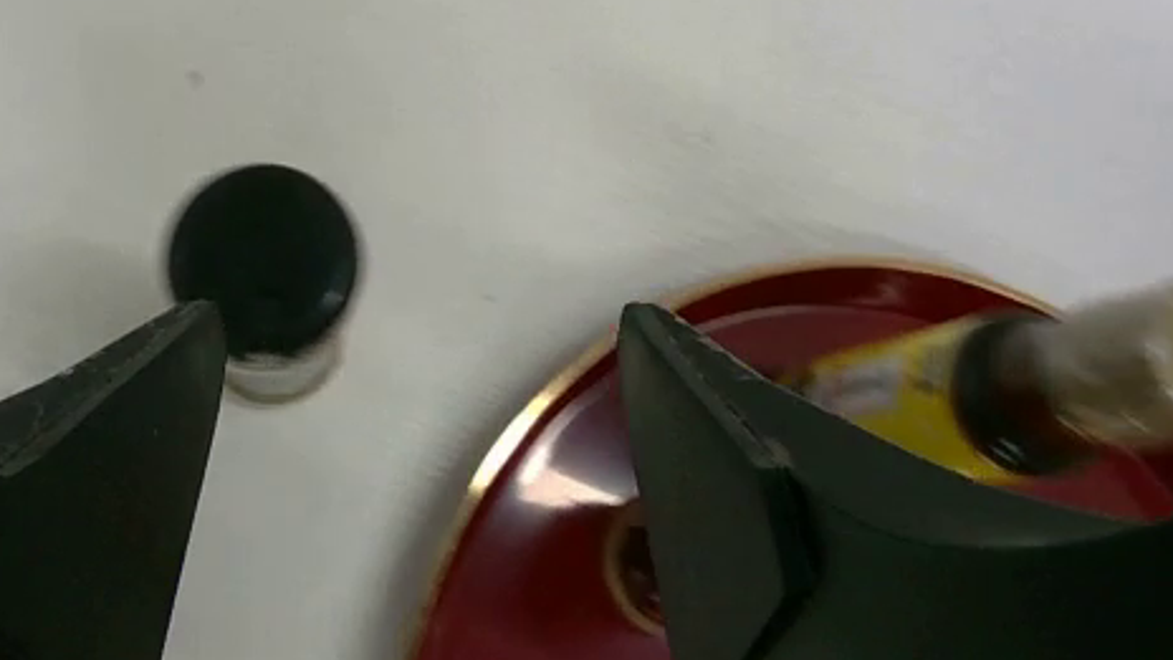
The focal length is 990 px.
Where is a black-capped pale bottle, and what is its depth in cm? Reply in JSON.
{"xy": [1009, 393], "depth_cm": 20.5}
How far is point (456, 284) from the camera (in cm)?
31.5
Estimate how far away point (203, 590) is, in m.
0.277
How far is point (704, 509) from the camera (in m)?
0.101
